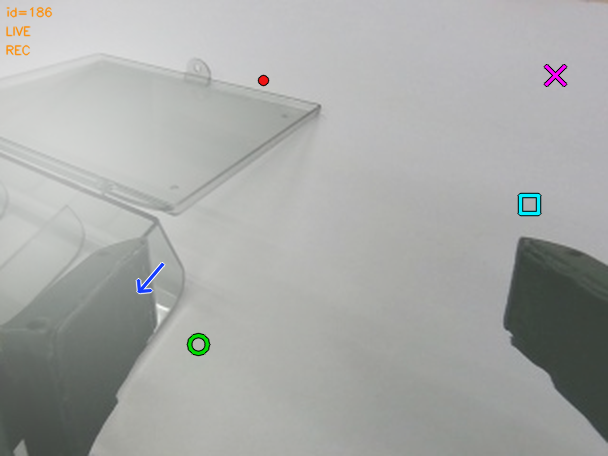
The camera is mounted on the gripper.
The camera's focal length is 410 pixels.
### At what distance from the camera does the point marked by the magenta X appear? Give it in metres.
0.239

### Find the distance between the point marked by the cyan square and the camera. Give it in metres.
0.186

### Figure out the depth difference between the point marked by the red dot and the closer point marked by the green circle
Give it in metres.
0.103

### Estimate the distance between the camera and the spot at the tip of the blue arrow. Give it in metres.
0.086

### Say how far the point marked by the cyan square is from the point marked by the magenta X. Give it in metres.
0.103

